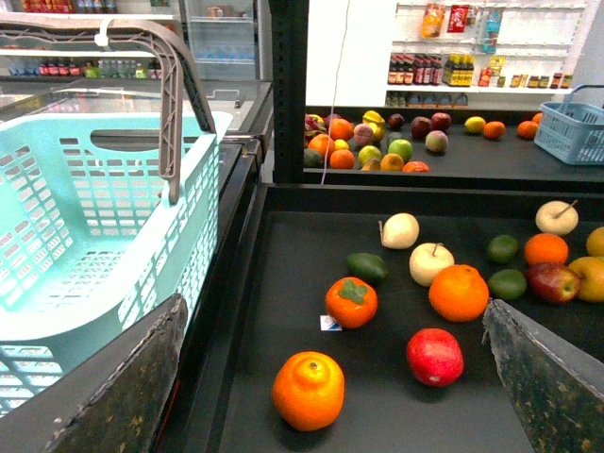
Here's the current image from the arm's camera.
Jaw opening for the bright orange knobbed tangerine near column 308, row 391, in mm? 92
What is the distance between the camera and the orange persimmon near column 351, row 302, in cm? 61
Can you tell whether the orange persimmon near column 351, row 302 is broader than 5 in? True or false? False
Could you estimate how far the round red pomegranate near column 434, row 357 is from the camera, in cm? 52
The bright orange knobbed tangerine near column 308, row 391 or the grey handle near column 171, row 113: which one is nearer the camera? grey handle
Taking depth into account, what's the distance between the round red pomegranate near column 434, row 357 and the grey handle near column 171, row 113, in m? 0.45
